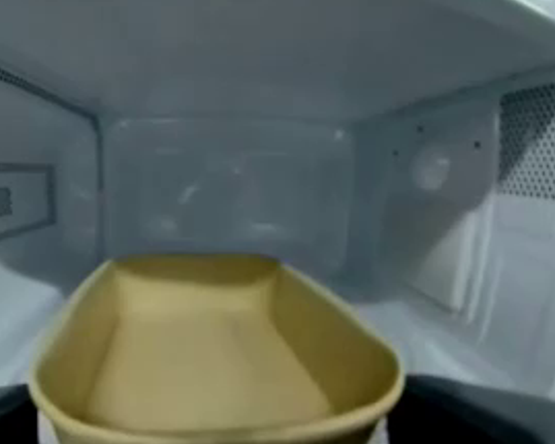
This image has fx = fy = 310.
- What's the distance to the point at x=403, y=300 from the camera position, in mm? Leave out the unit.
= 273
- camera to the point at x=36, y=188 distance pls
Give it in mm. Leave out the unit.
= 207
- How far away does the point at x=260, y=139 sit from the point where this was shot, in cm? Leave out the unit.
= 36.3
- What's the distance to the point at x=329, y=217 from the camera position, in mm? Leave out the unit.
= 395
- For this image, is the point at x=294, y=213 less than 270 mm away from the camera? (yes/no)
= No
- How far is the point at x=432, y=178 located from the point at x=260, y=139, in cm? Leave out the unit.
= 19.6
